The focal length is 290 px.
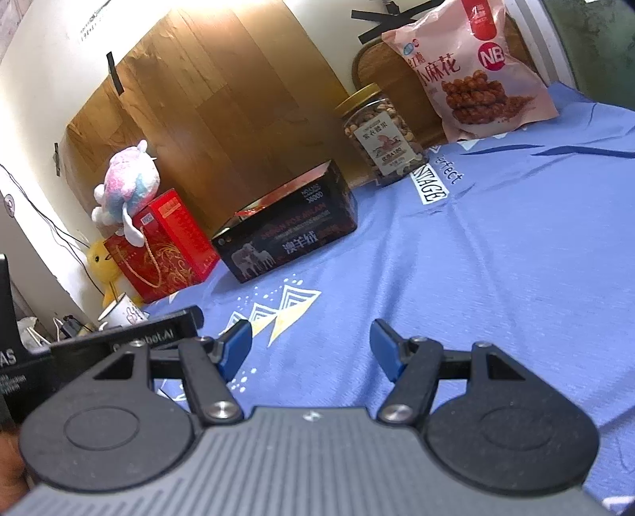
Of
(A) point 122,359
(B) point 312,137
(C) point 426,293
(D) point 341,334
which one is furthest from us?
(B) point 312,137

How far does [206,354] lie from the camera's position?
8.2 cm

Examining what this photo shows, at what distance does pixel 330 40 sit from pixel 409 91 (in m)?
0.172

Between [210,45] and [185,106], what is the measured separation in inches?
5.46

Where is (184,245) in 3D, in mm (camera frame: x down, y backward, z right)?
(-20, -567, -255)

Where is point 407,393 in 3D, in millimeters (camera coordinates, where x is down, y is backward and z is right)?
(33, -62, 23)

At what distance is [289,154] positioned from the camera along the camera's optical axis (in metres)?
0.554

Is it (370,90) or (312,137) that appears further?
(312,137)

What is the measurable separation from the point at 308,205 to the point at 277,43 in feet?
1.072

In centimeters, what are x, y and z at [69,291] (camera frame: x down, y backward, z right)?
(10.9, -67.6, -72.6)

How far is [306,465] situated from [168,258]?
60.1cm

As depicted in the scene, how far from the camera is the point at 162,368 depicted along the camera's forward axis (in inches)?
3.25

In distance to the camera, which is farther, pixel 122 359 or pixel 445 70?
pixel 445 70

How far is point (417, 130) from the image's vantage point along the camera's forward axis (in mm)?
488

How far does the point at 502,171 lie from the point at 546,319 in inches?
8.08

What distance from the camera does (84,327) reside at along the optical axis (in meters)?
0.676

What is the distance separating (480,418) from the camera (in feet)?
0.157

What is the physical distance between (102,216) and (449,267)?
66.9cm

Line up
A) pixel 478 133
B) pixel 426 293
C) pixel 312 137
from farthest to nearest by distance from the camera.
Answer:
pixel 312 137 > pixel 478 133 > pixel 426 293

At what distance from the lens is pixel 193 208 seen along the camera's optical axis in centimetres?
63.9

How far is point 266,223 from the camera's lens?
1.294 ft

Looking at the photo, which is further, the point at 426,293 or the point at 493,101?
the point at 493,101

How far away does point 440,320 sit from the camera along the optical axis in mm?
190
